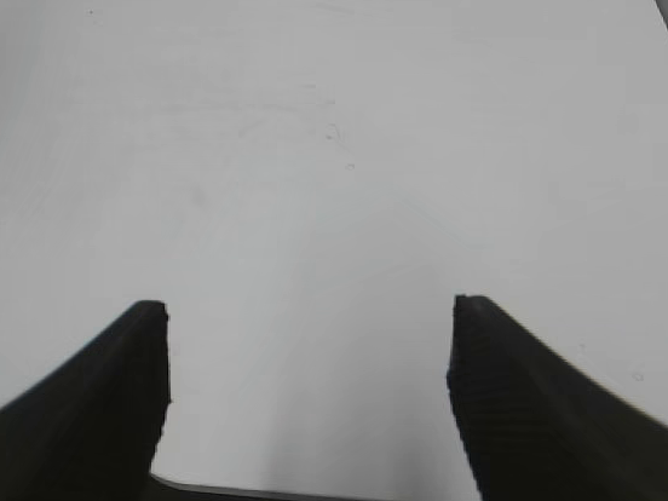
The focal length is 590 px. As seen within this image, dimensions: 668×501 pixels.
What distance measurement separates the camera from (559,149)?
46.6 centimetres

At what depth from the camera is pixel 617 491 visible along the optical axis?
0.064 metres

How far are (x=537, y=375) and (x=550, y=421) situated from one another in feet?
0.033

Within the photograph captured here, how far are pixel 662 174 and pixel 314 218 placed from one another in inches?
10.48

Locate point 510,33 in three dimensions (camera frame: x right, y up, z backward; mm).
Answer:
(163, 202, -548)

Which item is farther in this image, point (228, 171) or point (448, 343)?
point (228, 171)

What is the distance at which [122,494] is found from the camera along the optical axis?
9.6 centimetres

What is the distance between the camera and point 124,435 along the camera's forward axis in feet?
0.313

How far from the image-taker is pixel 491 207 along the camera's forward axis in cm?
43.2

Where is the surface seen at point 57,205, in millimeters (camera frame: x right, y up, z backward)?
(-196, 32, -417)

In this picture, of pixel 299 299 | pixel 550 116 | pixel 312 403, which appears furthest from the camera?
pixel 550 116

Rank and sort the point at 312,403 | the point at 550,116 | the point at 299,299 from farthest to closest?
the point at 550,116 > the point at 299,299 > the point at 312,403

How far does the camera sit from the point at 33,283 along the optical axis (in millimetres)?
381

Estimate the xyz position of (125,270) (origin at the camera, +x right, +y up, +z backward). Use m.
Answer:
(-0.137, -0.013, -0.389)

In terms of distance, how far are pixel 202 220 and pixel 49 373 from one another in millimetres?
135

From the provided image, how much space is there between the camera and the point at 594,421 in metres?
0.078

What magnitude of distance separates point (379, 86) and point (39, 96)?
282 millimetres

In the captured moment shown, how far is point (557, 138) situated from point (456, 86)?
0.307ft

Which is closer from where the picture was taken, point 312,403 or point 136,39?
point 312,403

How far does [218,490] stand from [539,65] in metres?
0.428

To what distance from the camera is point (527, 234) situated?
419 millimetres

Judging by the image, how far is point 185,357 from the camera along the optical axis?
35.7cm
